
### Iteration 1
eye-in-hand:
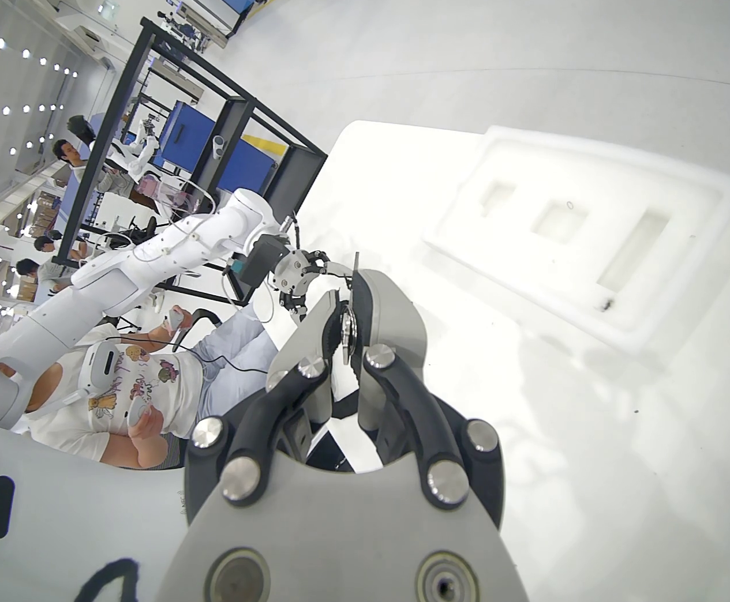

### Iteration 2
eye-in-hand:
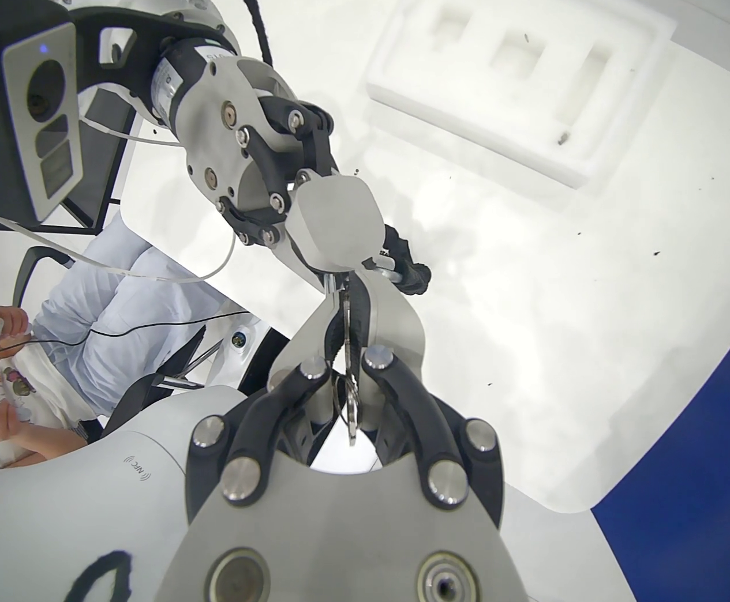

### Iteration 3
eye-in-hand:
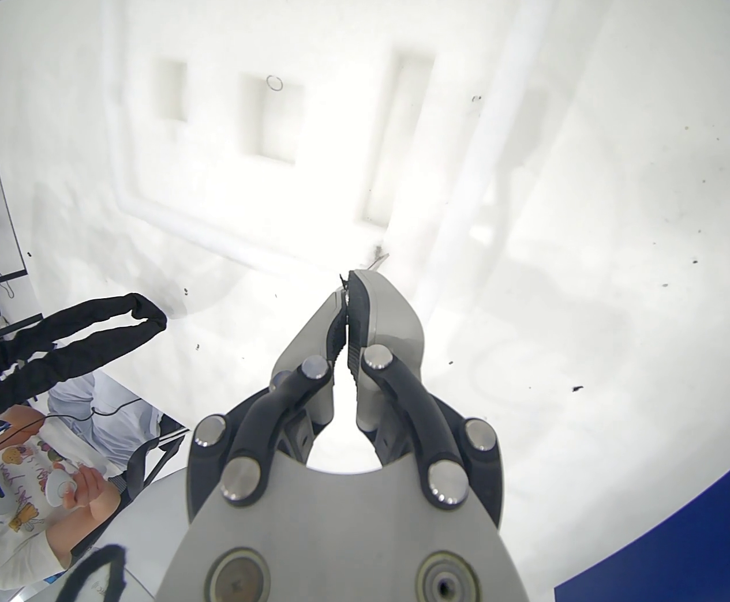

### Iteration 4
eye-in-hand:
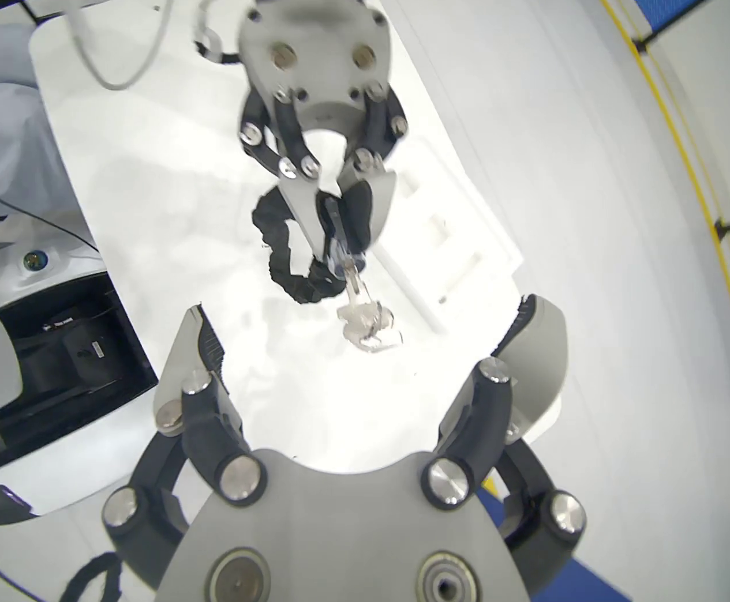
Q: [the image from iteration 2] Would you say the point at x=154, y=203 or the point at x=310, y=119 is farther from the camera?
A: the point at x=154, y=203
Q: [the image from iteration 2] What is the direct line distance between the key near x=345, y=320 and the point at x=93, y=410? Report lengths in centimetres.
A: about 95 cm
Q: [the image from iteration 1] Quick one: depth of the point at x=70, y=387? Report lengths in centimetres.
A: about 68 cm
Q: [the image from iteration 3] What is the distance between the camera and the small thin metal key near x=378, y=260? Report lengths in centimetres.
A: about 18 cm
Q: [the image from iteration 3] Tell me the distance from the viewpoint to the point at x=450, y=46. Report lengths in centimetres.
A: about 12 cm
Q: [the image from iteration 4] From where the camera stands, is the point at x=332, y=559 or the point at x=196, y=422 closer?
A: the point at x=332, y=559
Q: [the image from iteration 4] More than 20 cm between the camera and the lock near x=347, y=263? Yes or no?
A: no
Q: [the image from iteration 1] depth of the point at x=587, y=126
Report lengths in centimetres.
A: about 84 cm
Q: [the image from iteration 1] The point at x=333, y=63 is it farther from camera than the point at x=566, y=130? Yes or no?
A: yes
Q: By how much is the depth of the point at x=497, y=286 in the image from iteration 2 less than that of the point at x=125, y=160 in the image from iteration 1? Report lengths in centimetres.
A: 169 cm
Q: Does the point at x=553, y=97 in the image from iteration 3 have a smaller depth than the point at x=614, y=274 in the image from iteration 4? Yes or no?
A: yes
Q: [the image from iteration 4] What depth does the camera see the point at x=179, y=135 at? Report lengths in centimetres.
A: about 38 cm
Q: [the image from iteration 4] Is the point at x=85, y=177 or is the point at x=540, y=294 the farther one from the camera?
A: the point at x=540, y=294
